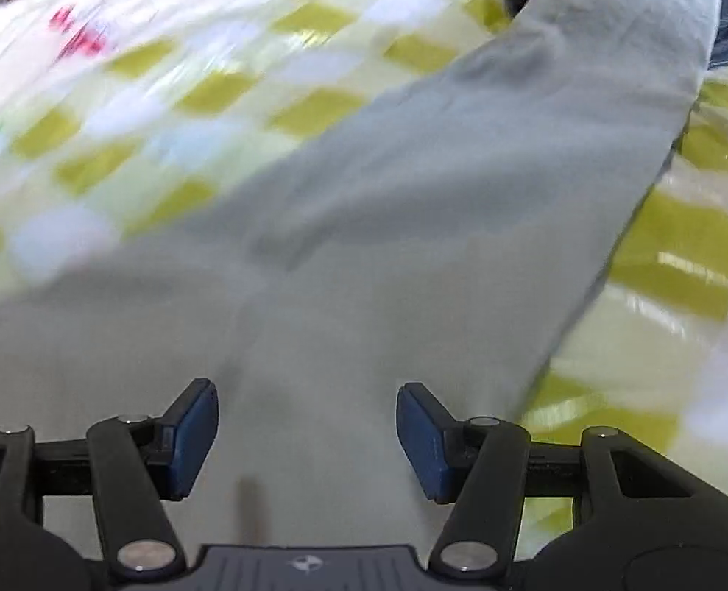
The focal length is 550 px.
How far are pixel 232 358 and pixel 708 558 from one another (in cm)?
16.2

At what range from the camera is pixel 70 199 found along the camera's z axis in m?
0.30

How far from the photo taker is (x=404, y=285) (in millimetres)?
213

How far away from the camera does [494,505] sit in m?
0.07

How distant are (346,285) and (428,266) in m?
0.03

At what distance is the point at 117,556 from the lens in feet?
0.19

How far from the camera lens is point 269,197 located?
0.858 feet

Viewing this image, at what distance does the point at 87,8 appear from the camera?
59.9 cm

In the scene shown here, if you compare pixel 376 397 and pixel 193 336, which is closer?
pixel 376 397

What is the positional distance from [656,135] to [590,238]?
9.3 centimetres

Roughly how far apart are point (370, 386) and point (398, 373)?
11mm

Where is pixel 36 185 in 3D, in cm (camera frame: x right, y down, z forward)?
(-21.9, -7.2, 31.8)

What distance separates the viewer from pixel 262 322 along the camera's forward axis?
0.663ft

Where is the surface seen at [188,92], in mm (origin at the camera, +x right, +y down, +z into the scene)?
(-131, -154, 383)

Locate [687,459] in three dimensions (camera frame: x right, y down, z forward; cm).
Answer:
(10.6, 5.4, 15.1)

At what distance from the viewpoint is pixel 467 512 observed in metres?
0.07

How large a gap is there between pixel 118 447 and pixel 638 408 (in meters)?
0.16

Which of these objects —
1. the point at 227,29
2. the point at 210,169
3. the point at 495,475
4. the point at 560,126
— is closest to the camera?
the point at 495,475

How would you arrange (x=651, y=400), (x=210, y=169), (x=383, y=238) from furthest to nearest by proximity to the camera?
(x=210, y=169)
(x=383, y=238)
(x=651, y=400)

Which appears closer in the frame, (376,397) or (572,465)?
(572,465)

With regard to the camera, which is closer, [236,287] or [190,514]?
[190,514]

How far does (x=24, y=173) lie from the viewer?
1.113 ft

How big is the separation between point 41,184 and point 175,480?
1.004 ft
